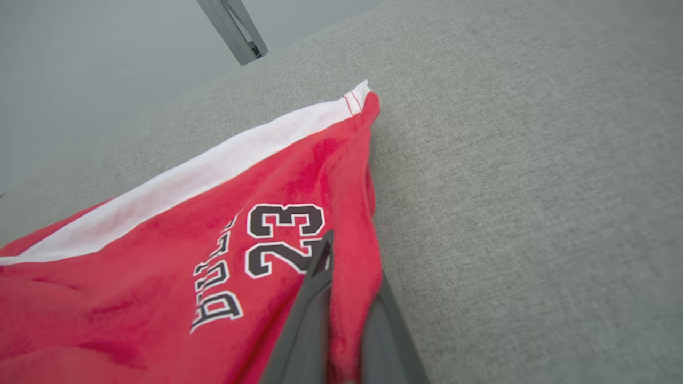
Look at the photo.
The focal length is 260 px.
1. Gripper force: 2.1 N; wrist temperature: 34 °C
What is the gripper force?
The gripper force is 2.1 N.
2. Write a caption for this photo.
A gripper holds a fold of a red number 23 jersey on a grey surface.
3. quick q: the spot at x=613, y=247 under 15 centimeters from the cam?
Yes
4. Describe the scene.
A red cloth with white trim and dark lettering lies on a grey, fabric-like surface. Dark gripper fingers at the bottom are around a fold of the cloth. A plain grey area and part of a grey bar-like object appear at the top left.
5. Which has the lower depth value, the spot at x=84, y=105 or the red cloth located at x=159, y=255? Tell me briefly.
The red cloth located at x=159, y=255, it seems.
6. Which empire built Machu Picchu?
The Inca Empire
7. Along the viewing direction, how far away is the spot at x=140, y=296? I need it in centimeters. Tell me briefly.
13.2 centimeters from the camera.
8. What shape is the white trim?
A long, narrow strip
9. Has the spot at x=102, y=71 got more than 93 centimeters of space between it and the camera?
No
